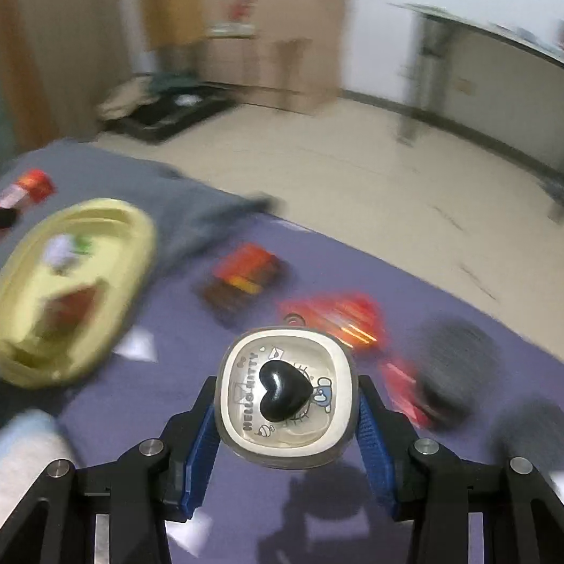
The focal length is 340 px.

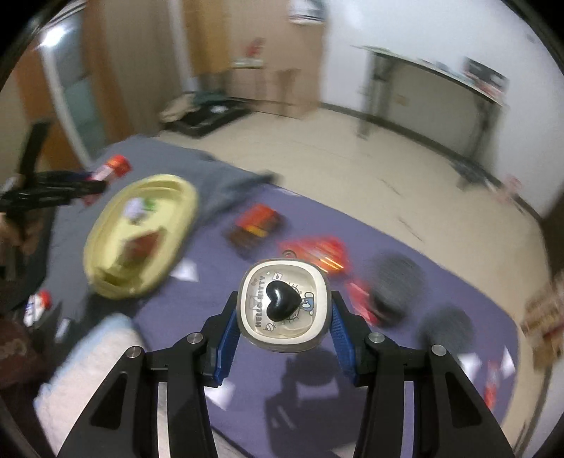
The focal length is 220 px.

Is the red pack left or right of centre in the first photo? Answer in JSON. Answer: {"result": "left"}
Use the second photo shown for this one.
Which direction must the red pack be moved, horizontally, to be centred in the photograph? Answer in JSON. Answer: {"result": "right"}
